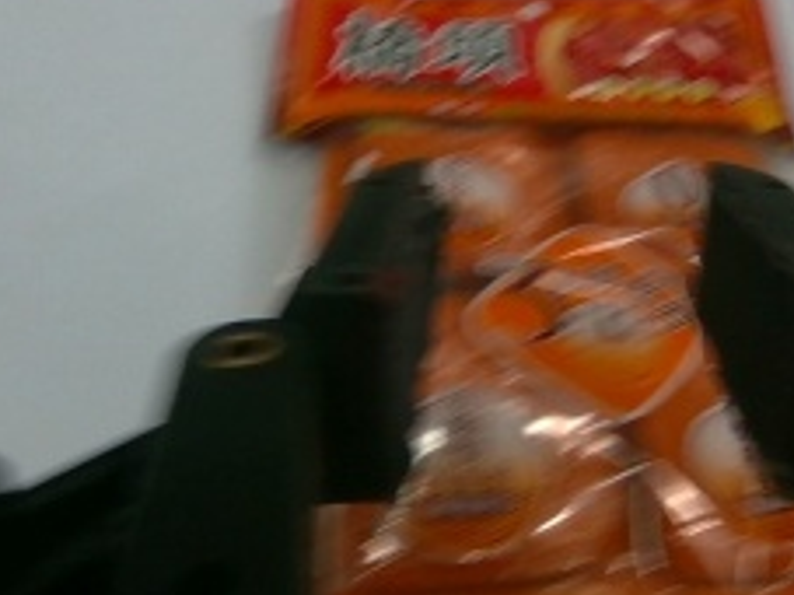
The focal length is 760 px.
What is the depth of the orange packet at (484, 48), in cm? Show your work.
Real size ~ 18.4 cm
Endpoints: (285, 47), (775, 50)
Size in pixels = sqrt((775 - 285)**2 + (50 - 47)**2) = 490 px
Depth = focal length * real size / size in pixels = 760 * 18.4 / 490 = 28.5 cm
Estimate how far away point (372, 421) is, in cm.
7.8
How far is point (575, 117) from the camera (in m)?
0.258
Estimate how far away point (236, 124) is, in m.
0.259
